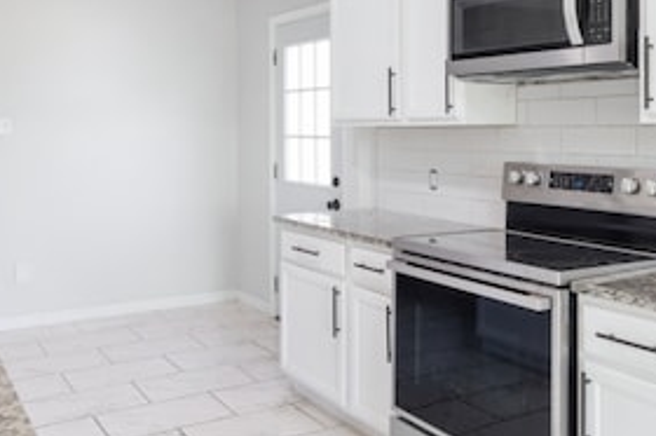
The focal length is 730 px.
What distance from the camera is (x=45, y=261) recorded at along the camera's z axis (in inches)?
190

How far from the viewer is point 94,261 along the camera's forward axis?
5031mm

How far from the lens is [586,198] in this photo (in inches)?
108

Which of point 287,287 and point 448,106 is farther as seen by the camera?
point 287,287

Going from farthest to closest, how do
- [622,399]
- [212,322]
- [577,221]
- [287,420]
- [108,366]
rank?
[212,322]
[108,366]
[287,420]
[577,221]
[622,399]

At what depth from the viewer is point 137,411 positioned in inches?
139

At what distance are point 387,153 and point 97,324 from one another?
2.37 metres

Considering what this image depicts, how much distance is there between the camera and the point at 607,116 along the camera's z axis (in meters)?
2.74

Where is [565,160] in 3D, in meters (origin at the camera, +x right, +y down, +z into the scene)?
(0.93, -0.24, 2.93)

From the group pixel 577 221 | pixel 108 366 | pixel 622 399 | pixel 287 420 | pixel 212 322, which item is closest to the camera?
pixel 622 399

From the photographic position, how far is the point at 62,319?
16.2ft

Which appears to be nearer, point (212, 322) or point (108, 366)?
point (108, 366)

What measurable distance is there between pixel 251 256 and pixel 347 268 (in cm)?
235

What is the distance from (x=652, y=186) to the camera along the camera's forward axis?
252 cm

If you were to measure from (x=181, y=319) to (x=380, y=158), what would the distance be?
199 centimetres

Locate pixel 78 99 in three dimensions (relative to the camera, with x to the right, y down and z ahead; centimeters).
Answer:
(-169, -80, 482)

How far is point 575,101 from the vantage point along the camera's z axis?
2.86 m

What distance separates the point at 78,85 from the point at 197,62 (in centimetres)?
89

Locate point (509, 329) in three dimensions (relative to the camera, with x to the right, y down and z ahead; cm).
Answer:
(56, 33, 235)

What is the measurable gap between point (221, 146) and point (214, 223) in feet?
1.90

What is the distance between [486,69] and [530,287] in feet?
2.93

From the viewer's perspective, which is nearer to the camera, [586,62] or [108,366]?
[586,62]

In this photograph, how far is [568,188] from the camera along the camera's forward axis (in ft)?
9.28
